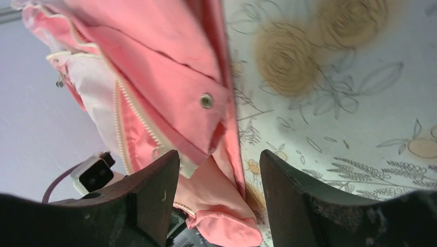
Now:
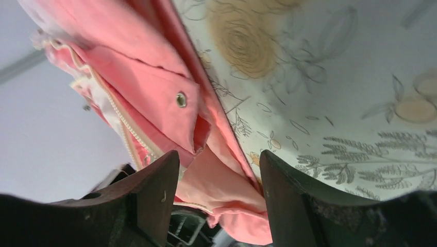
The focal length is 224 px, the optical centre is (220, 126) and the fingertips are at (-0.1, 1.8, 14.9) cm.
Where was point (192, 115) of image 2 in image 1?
[215, 117]
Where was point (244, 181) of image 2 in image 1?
[232, 187]
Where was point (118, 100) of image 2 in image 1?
[128, 86]
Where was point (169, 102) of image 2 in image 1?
[190, 100]
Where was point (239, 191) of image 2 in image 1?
[226, 195]
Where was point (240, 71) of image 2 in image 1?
[271, 87]
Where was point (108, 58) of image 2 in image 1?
[117, 41]
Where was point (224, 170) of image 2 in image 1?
[216, 174]
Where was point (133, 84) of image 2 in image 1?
[146, 74]
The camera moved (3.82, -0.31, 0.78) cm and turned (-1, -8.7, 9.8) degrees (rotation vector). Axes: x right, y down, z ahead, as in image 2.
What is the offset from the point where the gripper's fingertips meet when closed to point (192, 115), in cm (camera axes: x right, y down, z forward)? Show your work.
Same point in image 1: (215, 117)
Lens distortion: small
Without the rotation = (215, 117) rotated by (1, 8.7, -9.8) degrees = (247, 111)
Disparity in x = 247 - 192 = 55 px
Pixels from centre = 247 - 220 = 27 px
Depth = (focal length × move right - pixels from centre × move ahead) / disparity = (224 × 3.82 - 27 × 0.78) / 55 = (855.68 - 21.06) / 55 = 834.62 / 55 = 15.2 cm
Right of the camera = (x - centre x) × depth / focal length = (192 - 220) × 15.2 / 224 = -1.9 cm
Down from the camera = (y - centre y) × depth / focal length = (115 - 126) × 15.2 / 224 = -0.7 cm
From the fingertips = (right, down, depth) - fingertips = (-1.9, -0.7, 15.2) - (-0.1, 1.8, 14.9) = (-1.8, -2.5, 0.3) cm
If I closed now, would that point be between the fingertips? no
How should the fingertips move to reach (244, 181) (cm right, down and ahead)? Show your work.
Same point in image 1: (232, 187)
Lens distortion: small
Without the rotation = (232, 187) rotated by (1, 8.7, -9.8) degrees = (277, 178)
Disparity in x = 277 - 244 = 33 px
Pixels from centre = 277 - 220 = 57 px
Depth = (focal length × move right - pixels from centre × move ahead) / disparity = (224 × 3.82 - 57 × 0.78) / 33 = (855.68 - 44.46) / 33 = 811.22 / 33 = 24.6 cm
Right of the camera ≈ 2.6 cm
Down from the camera ≈ 6.2 cm
From the fingertips = (right, down, depth) - fingertips = (2.6, 6.2, 24.6) - (-0.1, 1.8, 14.9) = (2.7, 4.4, 9.7) cm
If I closed now, would that point be between the fingertips? no
